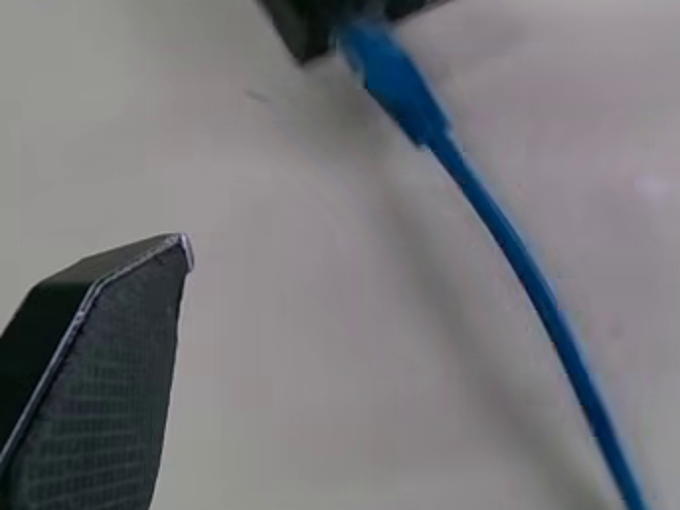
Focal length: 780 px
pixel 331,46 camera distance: 18.6 centimeters.
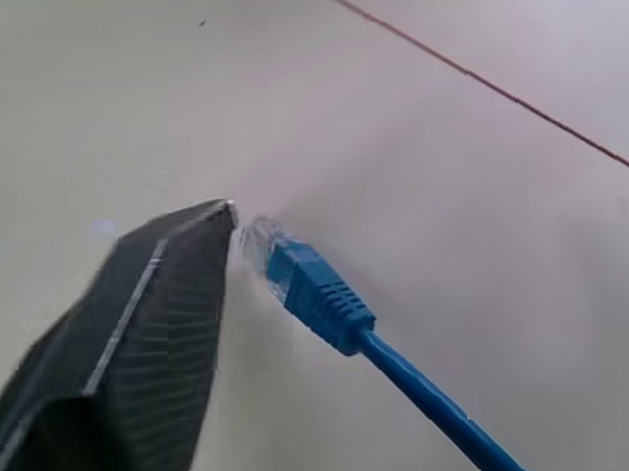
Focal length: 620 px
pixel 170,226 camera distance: 8.5 centimeters.
